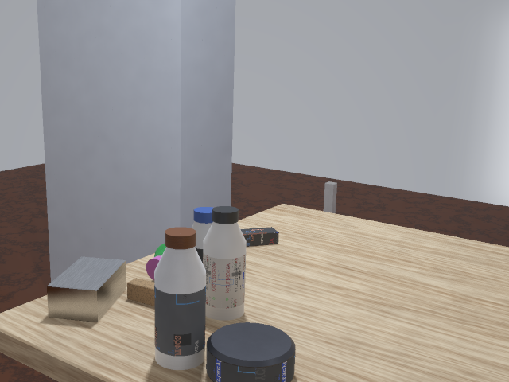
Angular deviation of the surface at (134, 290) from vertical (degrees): 0°
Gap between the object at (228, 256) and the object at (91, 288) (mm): 108 millimetres
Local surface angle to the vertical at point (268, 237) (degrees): 1°
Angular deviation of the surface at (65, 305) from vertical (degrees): 0°
